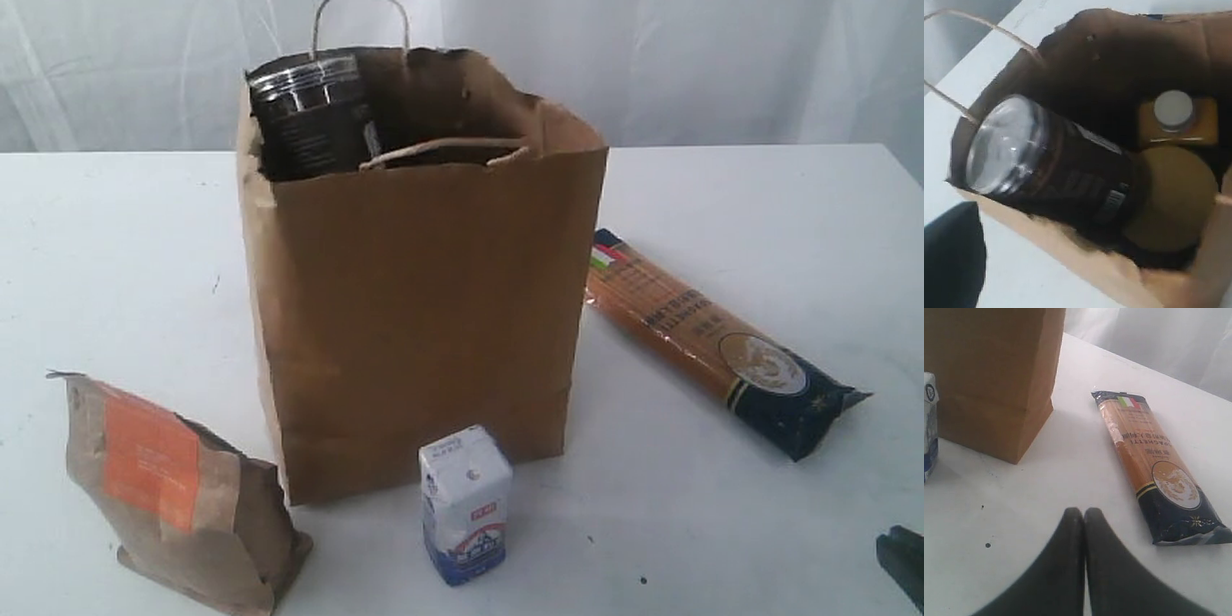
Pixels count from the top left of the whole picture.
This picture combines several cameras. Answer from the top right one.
Input: Tell me how far the end effector's fingertips are from the yellow jar at (1176, 118). Give it in inches. Answer in a sentence.
Output: The yellow jar at (1176, 118) is located 11.3 in from the end effector's fingertips.
Input: In this picture, how far from the camera is the tan-lidded jar at (1170, 210) in inches? Answer in a sentence.
Output: The tan-lidded jar at (1170, 210) is at a depth of 14.0 in.
Input: Can you see if the tan-lidded jar at (1170, 210) is left of the fingertips? True or false?
Output: False.
